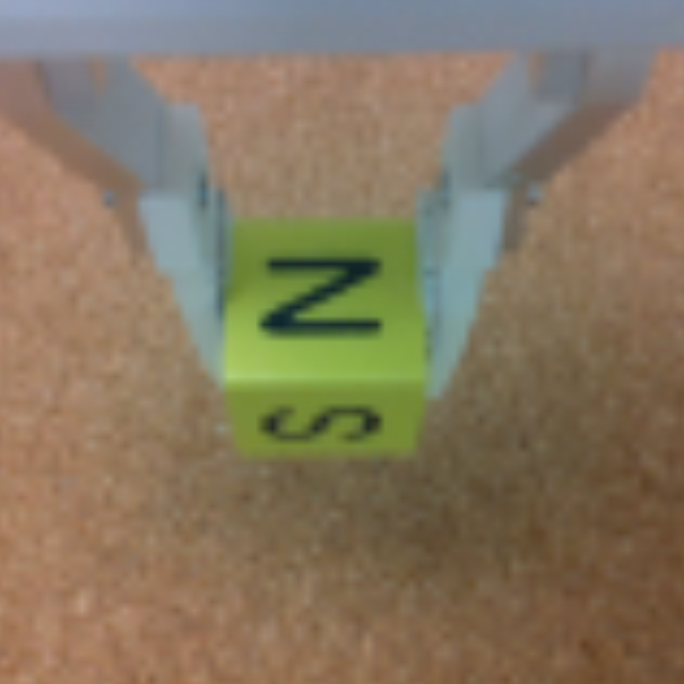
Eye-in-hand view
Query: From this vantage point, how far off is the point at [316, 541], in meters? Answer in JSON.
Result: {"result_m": 0.287}
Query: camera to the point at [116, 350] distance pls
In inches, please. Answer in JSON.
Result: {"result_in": 12.7}
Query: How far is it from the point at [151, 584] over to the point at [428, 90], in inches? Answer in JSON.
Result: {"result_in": 9.1}
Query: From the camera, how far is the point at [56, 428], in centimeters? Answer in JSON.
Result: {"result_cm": 30.6}
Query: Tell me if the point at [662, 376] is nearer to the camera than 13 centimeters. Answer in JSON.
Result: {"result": false}
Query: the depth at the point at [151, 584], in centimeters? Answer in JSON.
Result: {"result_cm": 27.9}
